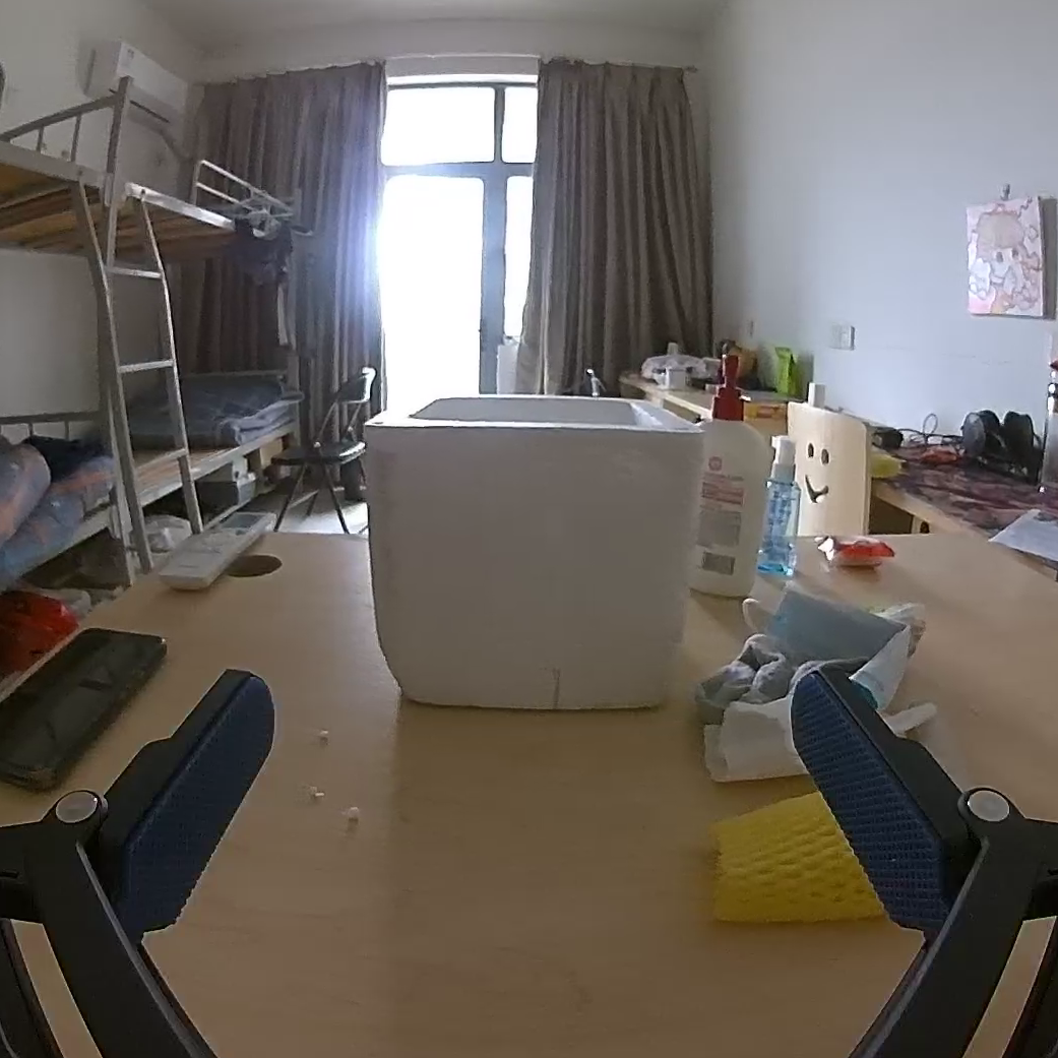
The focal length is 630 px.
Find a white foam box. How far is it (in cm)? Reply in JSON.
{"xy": [529, 527], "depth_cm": 30.9}
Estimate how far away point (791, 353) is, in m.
2.385
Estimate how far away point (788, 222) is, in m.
2.408
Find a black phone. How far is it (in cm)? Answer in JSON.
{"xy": [26, 743], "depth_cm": 23.4}
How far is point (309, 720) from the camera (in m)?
0.319
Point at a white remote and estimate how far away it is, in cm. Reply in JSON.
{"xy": [196, 564], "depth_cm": 48.6}
